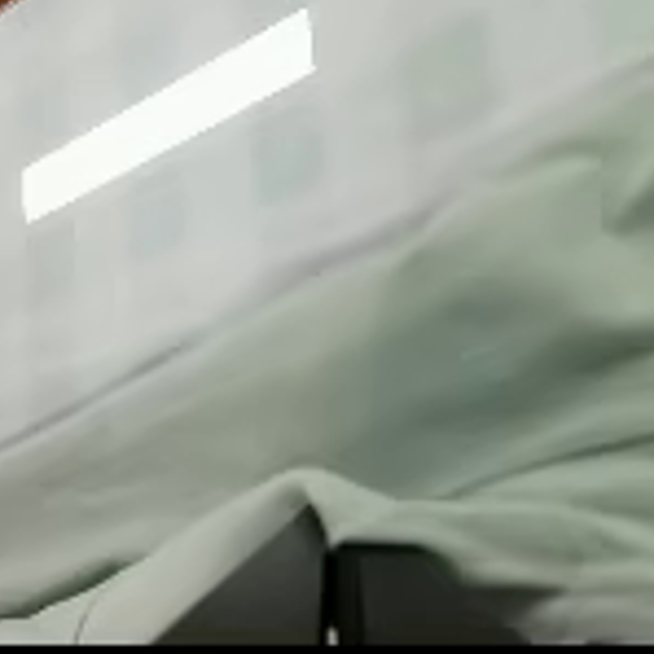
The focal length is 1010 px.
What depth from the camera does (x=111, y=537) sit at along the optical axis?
0.454 metres

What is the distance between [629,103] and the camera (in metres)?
0.339

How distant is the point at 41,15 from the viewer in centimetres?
56.2

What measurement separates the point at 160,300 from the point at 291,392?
3.82 inches

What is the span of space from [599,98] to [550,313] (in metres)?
0.077

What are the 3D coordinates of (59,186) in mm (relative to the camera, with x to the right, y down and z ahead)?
(-140, -74, 527)

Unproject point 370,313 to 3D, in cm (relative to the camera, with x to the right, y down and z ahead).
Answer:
(1.7, -0.5, 38.3)

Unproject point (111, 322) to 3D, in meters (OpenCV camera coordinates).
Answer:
(-0.103, -0.002, 0.482)

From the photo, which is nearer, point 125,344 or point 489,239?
point 489,239

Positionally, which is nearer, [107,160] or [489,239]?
[489,239]

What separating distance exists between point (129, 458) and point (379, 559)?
309 millimetres

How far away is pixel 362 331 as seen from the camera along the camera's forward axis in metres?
0.384

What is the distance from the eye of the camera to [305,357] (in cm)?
39.9

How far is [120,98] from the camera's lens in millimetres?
507

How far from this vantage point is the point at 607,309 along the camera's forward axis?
0.329 meters

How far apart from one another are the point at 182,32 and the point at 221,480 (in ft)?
0.713

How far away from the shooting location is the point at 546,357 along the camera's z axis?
34.1cm

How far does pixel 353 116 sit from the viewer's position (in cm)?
41.1

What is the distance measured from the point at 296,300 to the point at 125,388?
0.344 feet

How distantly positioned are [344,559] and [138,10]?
0.403 metres
